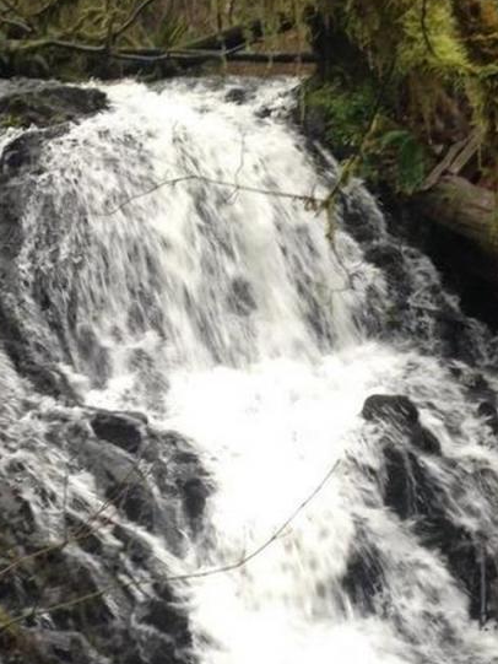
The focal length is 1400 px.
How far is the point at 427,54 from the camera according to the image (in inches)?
105

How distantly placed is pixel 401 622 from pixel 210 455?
1994 millimetres

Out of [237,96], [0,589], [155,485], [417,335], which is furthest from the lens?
[237,96]

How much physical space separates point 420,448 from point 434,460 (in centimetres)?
16

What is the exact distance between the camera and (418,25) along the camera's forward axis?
272 cm

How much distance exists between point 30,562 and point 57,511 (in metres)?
0.73

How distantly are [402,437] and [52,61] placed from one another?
7.46 meters

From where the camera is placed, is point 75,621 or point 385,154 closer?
point 75,621

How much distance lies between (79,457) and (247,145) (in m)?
4.99

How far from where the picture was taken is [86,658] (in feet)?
26.9

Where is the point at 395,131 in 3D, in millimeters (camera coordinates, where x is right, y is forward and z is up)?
(1348, 13231, 1847)

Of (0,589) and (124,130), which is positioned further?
(124,130)

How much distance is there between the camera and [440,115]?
13588 millimetres

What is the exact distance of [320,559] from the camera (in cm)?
974

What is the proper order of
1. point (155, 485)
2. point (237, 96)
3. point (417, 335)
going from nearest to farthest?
point (155, 485) → point (417, 335) → point (237, 96)

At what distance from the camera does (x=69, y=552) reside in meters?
8.86

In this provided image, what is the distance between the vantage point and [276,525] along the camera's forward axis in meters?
9.95

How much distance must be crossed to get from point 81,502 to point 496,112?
7.18 metres

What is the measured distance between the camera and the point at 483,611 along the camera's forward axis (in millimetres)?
9678

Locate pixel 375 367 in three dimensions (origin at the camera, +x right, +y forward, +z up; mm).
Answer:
(1090, 12205, -311)

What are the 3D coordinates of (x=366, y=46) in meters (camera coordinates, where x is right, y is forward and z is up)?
(0.24, 2.93, 0.58)

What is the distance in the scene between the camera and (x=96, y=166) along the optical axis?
13178 mm

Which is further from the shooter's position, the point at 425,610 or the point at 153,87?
the point at 153,87
